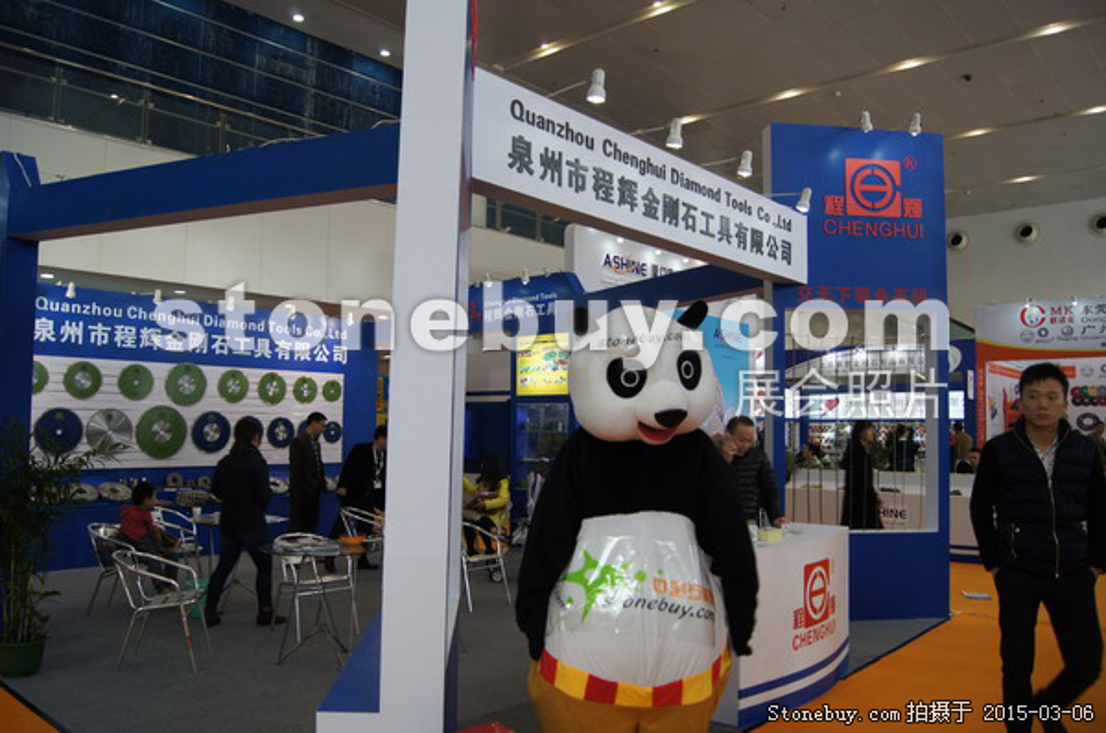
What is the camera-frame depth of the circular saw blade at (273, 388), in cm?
1064.2
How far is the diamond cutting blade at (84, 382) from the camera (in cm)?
880.0
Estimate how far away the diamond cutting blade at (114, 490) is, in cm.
922.6
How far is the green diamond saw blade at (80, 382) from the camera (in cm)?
880.0
